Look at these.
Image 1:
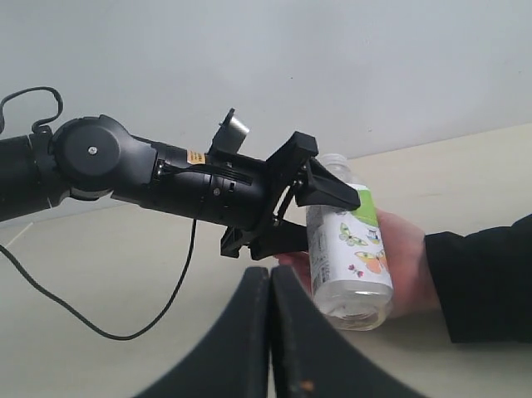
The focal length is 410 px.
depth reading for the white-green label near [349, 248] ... 32 cm
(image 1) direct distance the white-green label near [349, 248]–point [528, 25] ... 43 cm
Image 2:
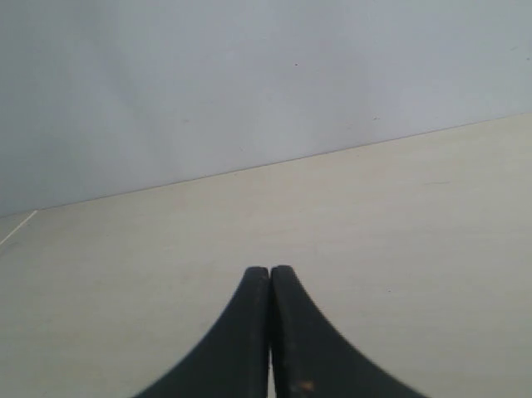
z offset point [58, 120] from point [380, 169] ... 20 cm
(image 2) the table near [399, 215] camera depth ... 52 cm
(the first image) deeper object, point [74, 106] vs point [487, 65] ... point [74, 106]
